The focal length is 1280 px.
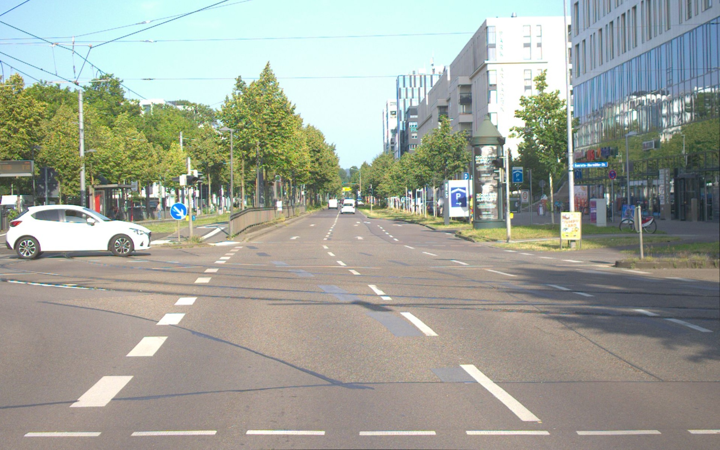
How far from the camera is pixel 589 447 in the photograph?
796 centimetres

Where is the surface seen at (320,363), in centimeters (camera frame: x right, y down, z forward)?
(-34, 129, 1161)

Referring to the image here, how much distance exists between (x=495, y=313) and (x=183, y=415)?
26.0 feet

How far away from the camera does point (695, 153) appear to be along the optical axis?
242 ft

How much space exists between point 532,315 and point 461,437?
8.18 m

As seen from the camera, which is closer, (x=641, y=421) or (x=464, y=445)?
(x=464, y=445)

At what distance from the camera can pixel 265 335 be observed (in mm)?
13997

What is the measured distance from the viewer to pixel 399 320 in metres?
15.4

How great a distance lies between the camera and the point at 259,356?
483 inches

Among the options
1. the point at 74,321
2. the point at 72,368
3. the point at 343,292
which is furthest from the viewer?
the point at 343,292

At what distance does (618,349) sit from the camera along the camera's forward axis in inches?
489

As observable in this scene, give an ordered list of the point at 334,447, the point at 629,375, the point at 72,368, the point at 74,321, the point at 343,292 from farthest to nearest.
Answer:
the point at 343,292 > the point at 74,321 > the point at 72,368 > the point at 629,375 > the point at 334,447

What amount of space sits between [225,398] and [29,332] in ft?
18.8

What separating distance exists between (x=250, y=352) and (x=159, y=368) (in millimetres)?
1276

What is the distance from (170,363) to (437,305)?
21.9 ft

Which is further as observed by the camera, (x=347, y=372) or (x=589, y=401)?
(x=347, y=372)

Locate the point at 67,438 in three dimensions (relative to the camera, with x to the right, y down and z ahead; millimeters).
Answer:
(-1837, 1372, 8128)

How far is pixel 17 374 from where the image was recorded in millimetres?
11049

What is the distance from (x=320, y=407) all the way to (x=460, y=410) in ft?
3.35

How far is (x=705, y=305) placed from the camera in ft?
56.8

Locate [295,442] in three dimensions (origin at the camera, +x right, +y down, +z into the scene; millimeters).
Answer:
(-387, 1366, 7964)

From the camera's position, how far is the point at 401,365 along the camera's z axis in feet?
37.5

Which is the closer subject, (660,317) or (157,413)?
(157,413)
